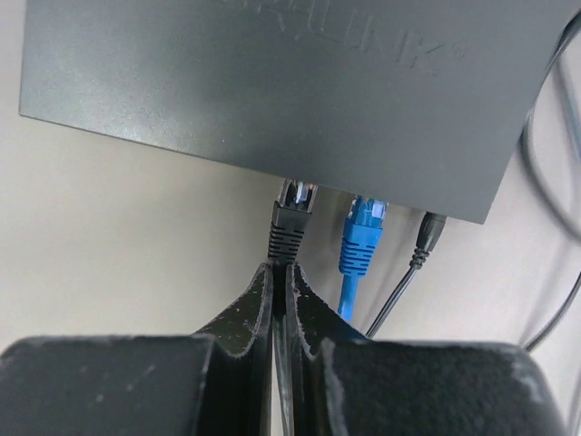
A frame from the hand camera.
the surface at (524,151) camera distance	0.158 m
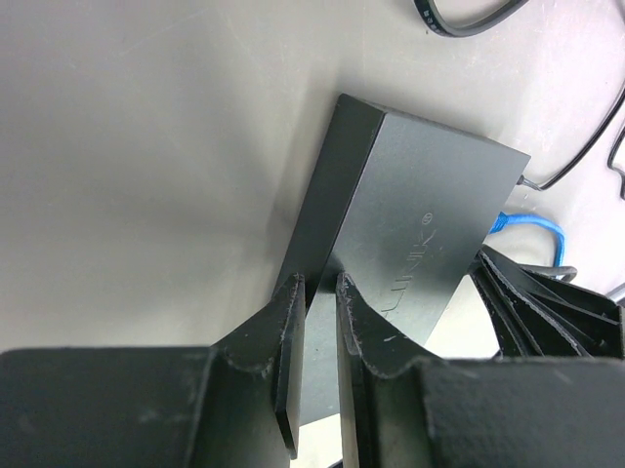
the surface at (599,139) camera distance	0.260 m
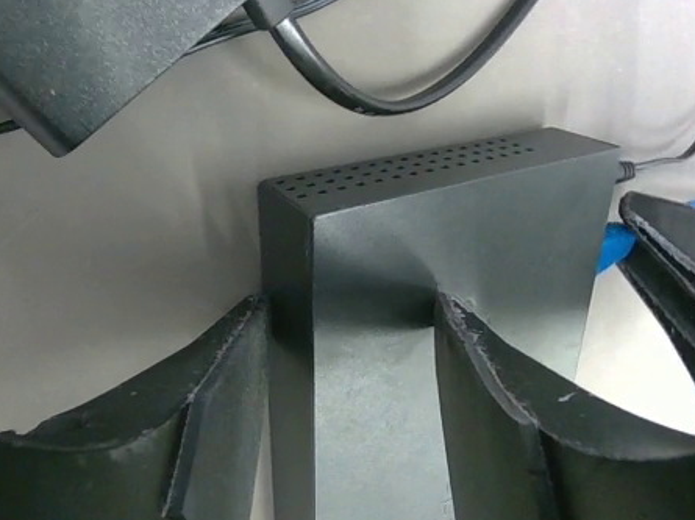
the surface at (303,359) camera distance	0.137 m
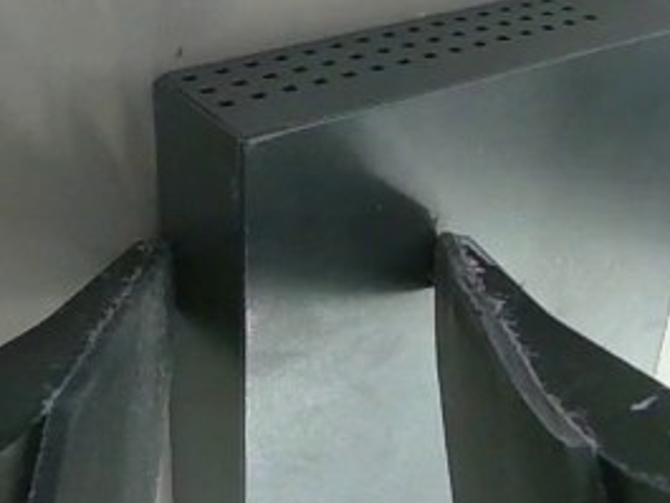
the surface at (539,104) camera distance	0.148 m
